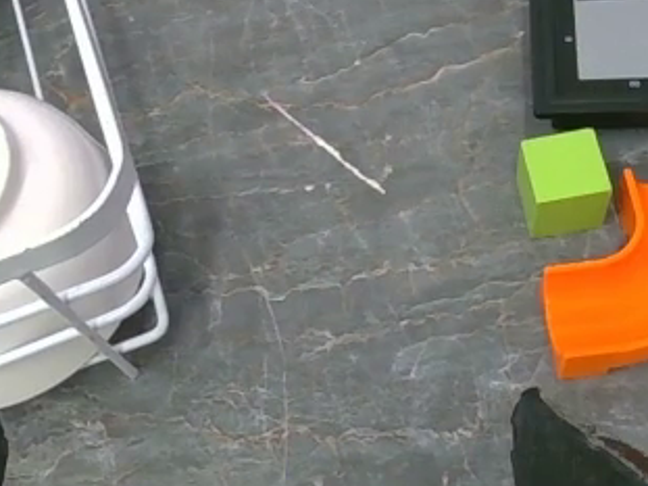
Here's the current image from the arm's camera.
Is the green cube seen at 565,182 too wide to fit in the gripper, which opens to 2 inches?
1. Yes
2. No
2. No
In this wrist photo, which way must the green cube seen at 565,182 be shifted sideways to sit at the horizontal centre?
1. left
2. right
1. left
